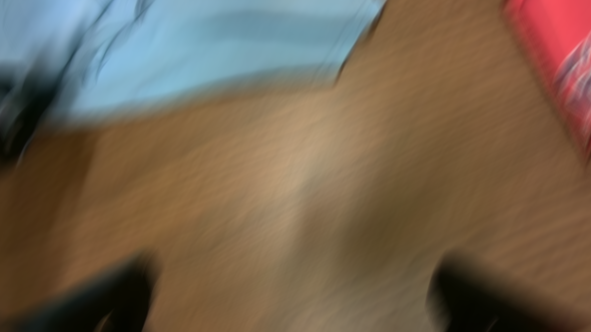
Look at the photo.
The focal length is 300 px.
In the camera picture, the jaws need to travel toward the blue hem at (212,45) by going up.
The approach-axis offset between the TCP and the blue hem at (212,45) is twenty-three centimetres.
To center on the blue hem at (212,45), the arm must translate left.
